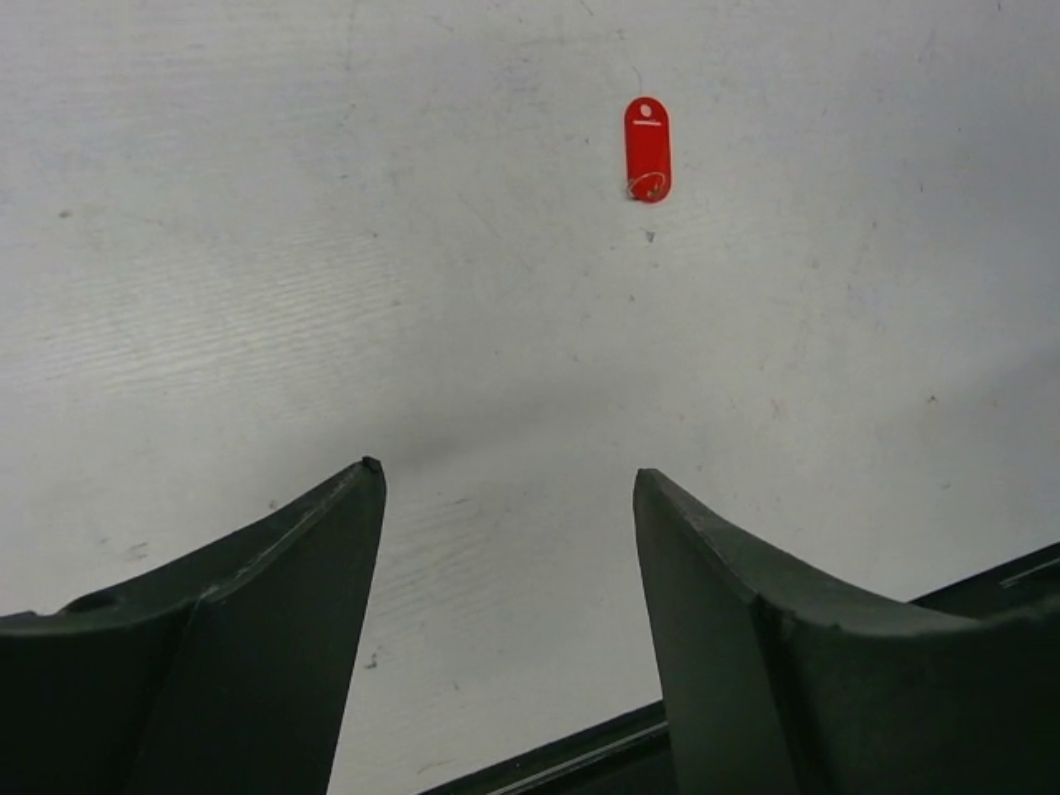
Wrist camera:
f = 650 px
**what depth is the red tag at
(in inches)**
11.9 in

**Guess the length of the red tag. (in inches)**
1.9 in

